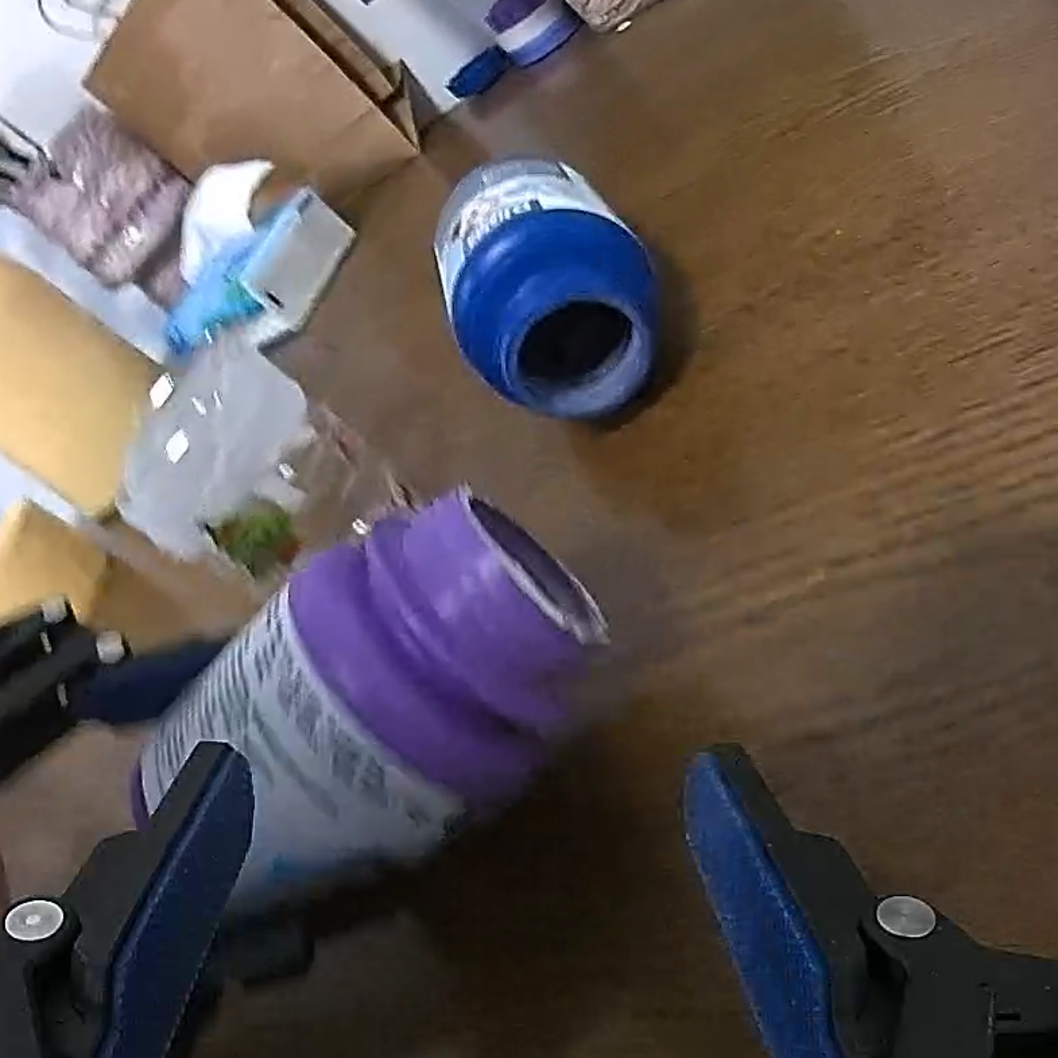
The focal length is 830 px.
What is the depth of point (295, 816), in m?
0.142
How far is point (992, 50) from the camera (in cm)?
21.0
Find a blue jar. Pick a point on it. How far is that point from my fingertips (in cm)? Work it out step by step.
Where the fingertips would meet: at (476, 763), depth ≈ 12.9 cm
Blue jar: at (551, 294), depth ≈ 20.7 cm
Ahead = object depth - fingertip depth = 20.7 - 12.9 = 7.8 cm
Right of the fingertips ≈ 2.0 cm
Down from the fingertips ≈ -9.8 cm
Total distance = sqrt(ahead^2 + right^2 + down^2) = sqrt(7.8^2 + 2.0^2 + (-9.8)^2) = 12.7 cm
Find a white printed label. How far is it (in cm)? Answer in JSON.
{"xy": [343, 805], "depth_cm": 14.0}
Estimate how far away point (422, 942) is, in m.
0.184
